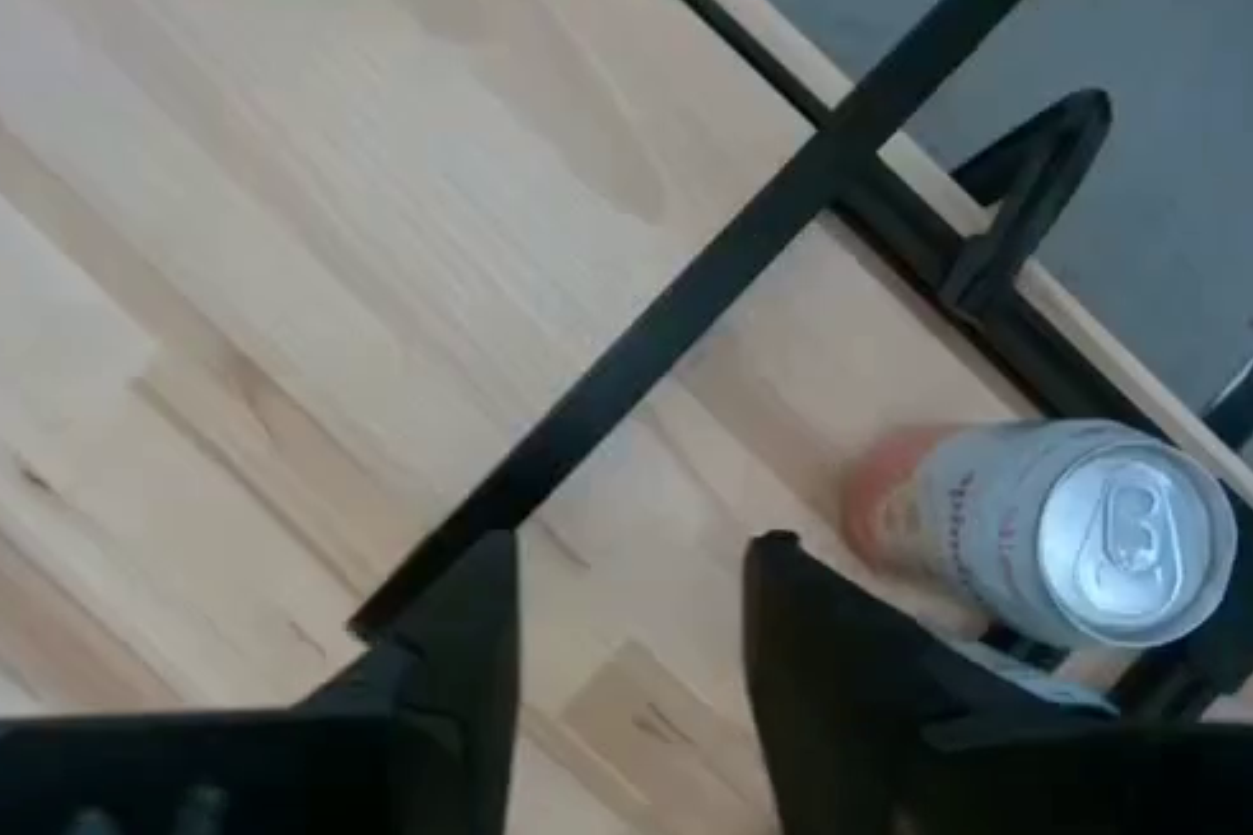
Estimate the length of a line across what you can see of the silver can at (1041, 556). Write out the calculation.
Real size ~ 6.0 cm
Opposite edges: (1041, 423), (1041, 640)
Size in pixels = 640 - 423 = 217 px
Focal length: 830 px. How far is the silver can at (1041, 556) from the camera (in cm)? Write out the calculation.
Depth = focal length * real size / size in pixels = 830 * 6.0 / 217 = 22.9 cm
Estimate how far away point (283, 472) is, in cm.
32.9
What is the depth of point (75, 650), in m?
0.32
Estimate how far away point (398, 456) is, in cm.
28.5
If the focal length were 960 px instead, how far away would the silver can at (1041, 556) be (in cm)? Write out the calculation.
Depth = focal length * real size / size in pixels = 960 * 6.0 / 217 = 26.5 cm
